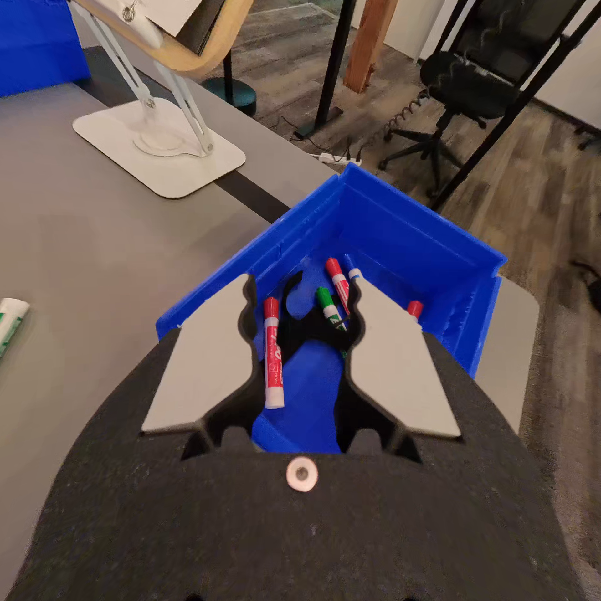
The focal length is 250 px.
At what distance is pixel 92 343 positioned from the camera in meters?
0.253

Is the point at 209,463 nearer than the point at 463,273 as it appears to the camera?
Yes

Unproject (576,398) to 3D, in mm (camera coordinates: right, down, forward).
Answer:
(1295, 463, 1185)

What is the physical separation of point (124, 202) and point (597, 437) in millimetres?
1880

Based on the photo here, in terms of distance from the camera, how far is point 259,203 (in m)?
0.387

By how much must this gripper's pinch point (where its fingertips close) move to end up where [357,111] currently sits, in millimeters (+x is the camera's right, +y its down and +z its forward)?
(472, -1555, 1944)

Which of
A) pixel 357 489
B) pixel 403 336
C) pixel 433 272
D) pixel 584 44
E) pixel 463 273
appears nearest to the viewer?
pixel 357 489

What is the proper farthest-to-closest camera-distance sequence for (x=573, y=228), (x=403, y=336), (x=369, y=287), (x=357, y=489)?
(x=573, y=228) → (x=369, y=287) → (x=403, y=336) → (x=357, y=489)

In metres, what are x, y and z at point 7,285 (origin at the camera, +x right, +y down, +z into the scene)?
(-0.307, -0.016, 0.264)

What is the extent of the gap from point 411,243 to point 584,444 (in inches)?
58.66

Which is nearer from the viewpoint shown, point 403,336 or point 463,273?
point 403,336

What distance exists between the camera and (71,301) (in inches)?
10.57

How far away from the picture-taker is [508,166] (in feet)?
7.002

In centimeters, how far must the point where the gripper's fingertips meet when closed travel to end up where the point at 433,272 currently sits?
26.0

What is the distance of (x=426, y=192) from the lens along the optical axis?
5.671 feet

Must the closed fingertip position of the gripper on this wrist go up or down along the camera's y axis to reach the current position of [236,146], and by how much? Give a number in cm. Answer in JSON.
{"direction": "up", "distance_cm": 26.0}

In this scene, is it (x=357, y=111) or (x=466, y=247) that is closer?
(x=466, y=247)

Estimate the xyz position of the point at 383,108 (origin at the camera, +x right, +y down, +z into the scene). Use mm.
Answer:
(723, -1668, 2193)

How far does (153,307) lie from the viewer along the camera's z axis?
28.2 centimetres

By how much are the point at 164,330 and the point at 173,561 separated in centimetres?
16.2

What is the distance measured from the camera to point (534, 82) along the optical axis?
1154 mm

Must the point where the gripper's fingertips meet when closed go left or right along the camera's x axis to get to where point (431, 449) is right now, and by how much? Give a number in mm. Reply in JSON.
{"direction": "right", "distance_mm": 29}

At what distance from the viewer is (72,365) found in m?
0.241

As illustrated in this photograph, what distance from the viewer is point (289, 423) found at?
9.93 inches

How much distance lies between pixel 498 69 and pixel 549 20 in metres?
0.230

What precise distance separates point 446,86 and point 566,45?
1.426 feet

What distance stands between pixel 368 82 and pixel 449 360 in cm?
293.2
